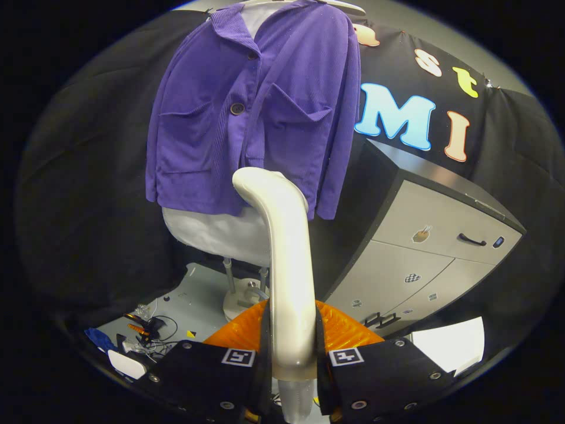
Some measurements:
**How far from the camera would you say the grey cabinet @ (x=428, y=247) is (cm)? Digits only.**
31.5

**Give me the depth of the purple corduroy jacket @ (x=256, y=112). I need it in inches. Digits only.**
9.1

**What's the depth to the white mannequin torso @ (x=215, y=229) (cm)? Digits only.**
38.9

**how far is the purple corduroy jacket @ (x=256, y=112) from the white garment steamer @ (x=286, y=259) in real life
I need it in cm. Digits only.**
22.6

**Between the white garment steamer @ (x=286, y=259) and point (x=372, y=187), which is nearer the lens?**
white garment steamer @ (x=286, y=259)

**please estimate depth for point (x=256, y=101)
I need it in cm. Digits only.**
22.3

